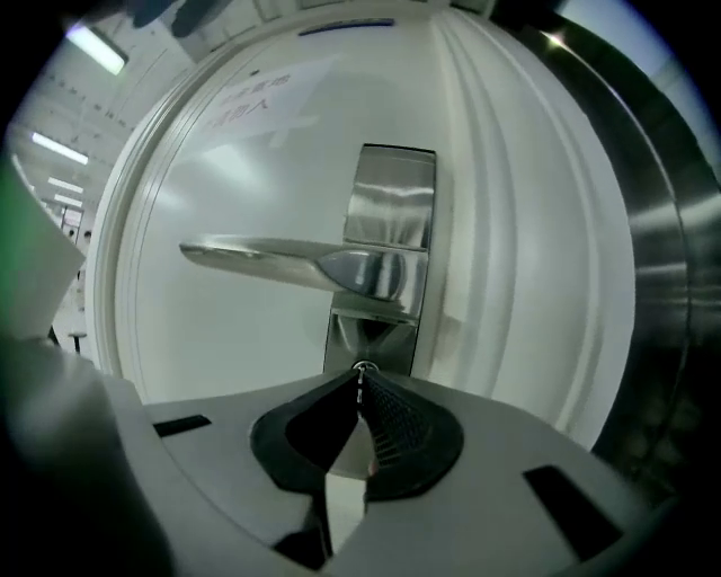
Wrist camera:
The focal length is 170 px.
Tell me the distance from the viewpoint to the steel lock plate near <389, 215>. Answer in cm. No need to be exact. 13 cm.
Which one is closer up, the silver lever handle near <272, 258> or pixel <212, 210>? The silver lever handle near <272, 258>.
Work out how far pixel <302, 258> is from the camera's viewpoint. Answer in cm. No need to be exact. 7 cm.
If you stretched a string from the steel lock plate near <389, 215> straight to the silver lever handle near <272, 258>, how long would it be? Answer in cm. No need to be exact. 10 cm.
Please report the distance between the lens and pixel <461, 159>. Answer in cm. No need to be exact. 11 cm.
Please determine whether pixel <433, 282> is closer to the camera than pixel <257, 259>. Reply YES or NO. NO.
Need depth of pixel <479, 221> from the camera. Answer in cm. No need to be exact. 10 cm.
